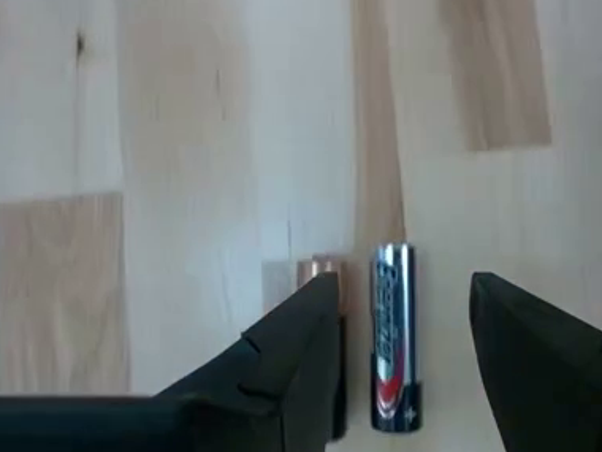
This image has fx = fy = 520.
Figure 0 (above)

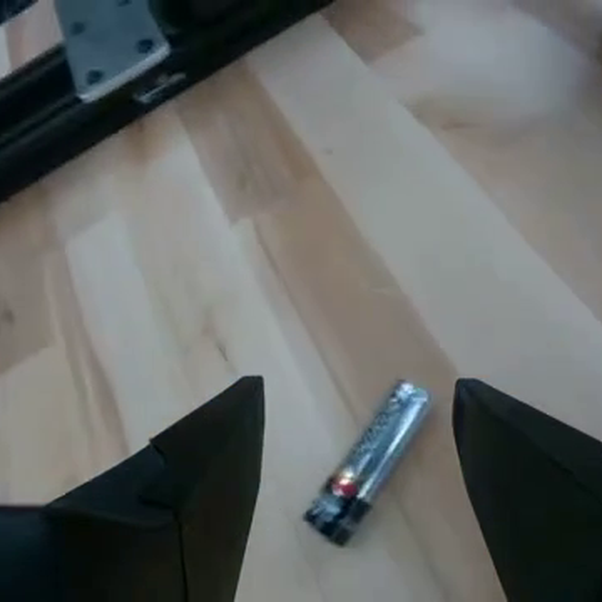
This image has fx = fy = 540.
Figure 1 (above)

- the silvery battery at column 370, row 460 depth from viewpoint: 155 mm.
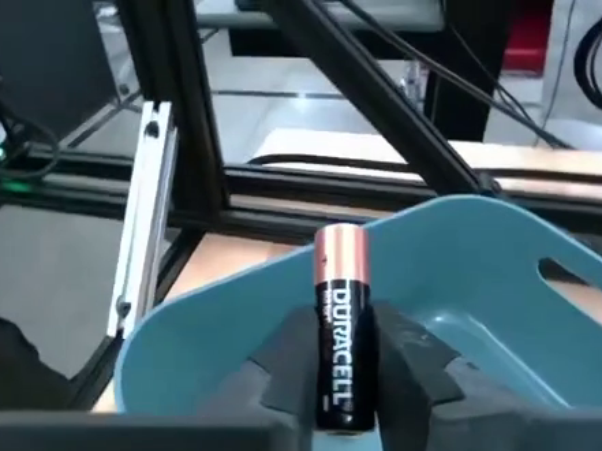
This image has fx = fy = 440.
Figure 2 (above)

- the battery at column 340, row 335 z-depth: 91 mm.
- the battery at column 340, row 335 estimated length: 45 mm.
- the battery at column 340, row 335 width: 11 mm.
